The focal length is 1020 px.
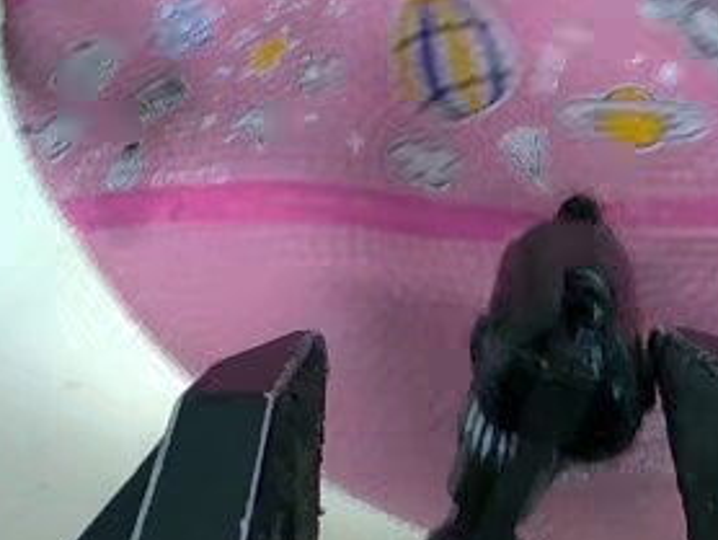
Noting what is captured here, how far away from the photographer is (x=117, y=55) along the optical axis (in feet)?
0.49

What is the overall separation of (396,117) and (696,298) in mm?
47

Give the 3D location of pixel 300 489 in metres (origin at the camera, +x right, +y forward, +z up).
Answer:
(-0.005, 0.084, -0.018)

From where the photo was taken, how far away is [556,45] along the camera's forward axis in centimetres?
13.2

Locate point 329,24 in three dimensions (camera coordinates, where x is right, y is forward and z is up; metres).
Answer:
(-0.004, 0.139, 0.033)

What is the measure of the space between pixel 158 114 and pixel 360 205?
33 mm

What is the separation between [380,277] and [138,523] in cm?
8.1

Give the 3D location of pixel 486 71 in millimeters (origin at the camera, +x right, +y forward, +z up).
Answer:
(17, 135, 27)

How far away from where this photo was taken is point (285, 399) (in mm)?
81

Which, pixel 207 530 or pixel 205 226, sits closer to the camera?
pixel 207 530

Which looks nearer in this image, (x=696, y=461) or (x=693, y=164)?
(x=696, y=461)

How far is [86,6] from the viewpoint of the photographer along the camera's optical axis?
147mm

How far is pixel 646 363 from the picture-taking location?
4.04 inches

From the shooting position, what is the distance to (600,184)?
0.13 meters

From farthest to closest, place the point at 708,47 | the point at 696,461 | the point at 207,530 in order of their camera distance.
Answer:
the point at 708,47, the point at 696,461, the point at 207,530

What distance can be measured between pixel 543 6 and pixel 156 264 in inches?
2.65

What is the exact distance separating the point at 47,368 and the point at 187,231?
0.12 meters

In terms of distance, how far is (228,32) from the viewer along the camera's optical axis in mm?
143

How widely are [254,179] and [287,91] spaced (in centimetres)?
1.4

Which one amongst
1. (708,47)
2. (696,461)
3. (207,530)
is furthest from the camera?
(708,47)

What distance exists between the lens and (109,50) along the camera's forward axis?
148 millimetres

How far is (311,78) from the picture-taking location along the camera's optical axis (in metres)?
0.14

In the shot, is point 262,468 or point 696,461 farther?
point 696,461
